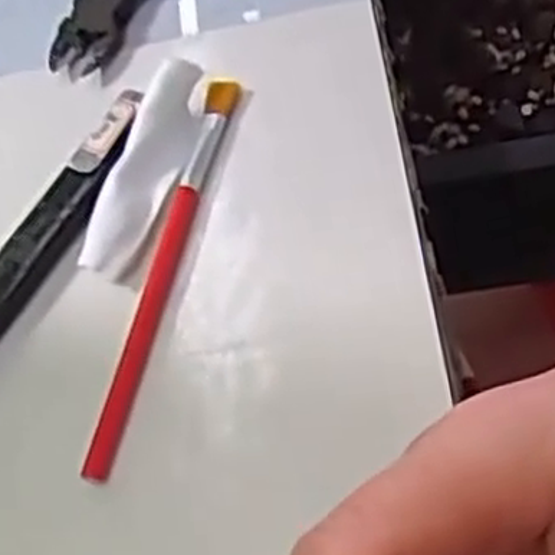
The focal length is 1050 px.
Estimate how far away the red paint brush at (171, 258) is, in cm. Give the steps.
Edge pixels: (230, 80), (93, 482)
Real size across the view ≈ 12.9 cm
Size in pixels = √((230 − 93)² + (482 − 80)²) = 425 px
Distance from the camera = focal length × real size / size in pixels = 1050 × 12.9 / 425 = 31.9 cm
